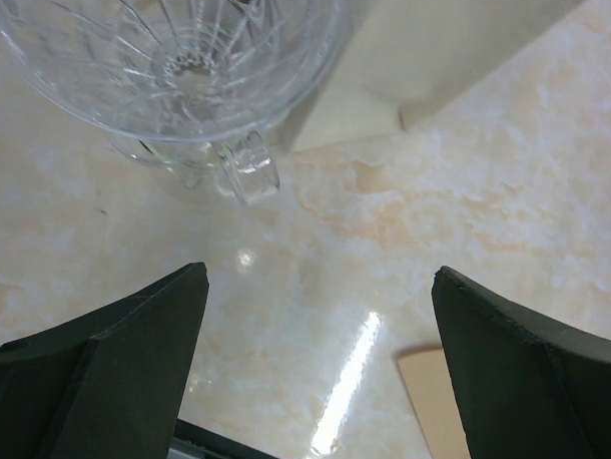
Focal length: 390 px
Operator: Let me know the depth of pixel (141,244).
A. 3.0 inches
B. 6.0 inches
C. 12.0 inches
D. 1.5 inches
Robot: C
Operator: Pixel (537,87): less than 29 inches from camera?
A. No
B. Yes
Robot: B
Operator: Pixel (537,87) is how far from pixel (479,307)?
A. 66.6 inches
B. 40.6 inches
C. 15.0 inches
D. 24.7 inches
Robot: C
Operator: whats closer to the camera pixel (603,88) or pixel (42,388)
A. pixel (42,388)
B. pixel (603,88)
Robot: A
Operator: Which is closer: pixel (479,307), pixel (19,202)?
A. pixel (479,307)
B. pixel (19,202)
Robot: A
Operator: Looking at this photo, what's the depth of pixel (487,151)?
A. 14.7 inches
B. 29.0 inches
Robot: A
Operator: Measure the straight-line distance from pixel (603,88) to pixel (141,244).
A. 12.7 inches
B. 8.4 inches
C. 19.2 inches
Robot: C
